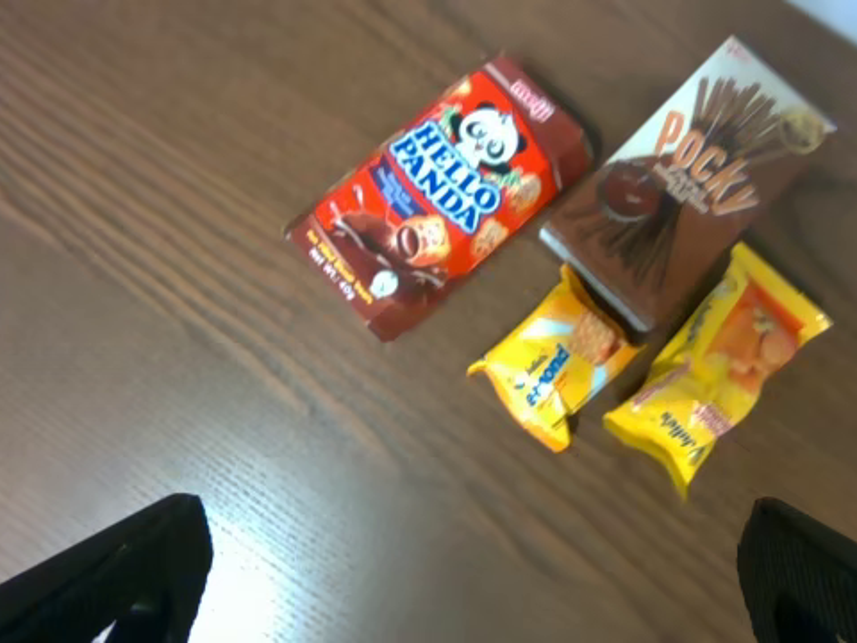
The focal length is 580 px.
Can you tell me which way the gripper should slide sideways to avoid the yellow packet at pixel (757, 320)? left
Using the yellow packet as the anchor, say whether the Hello Panda box at pixel (468, 172) is right or left of it in the image. left
Moving the gripper 7.8 cm ahead, are its fingertips carried past the yellow packet? (yes/no) no
To drag the yellow packet across to the Hello Panda box at pixel (468, 172), does it go up or down in the image? up
